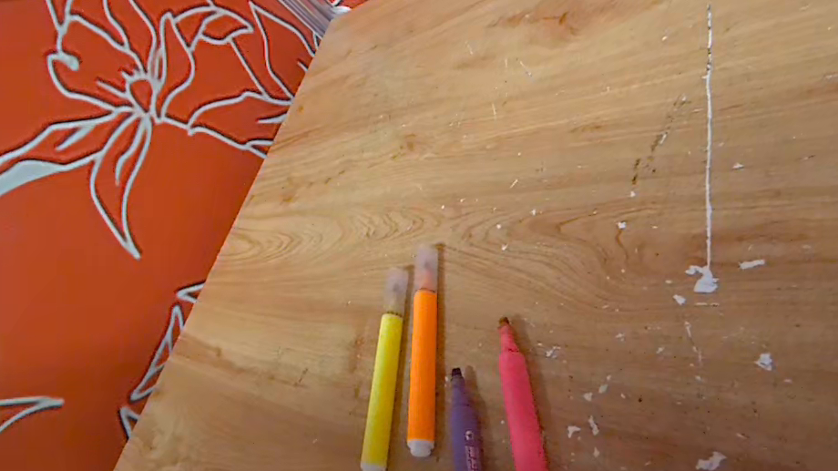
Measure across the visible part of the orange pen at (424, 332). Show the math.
Actual span ≈ 13.8 cm
Edge pixels: (420, 457), (427, 246)
Span in the image = sqrt((427 - 420)^2 + (457 - 246)^2) = 211 px
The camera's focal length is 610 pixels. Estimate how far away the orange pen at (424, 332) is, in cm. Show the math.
Distance from the camera = focal length * actual span / span in the image = 610 * 13.8 / 211 = 39.9 cm
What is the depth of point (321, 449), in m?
0.422
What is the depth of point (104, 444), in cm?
67.7
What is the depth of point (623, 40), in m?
0.412
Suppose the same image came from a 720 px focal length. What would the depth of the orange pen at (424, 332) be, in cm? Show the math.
Distance from the camera = focal length * actual span / span in the image = 720 * 13.8 / 211 = 47.1 cm
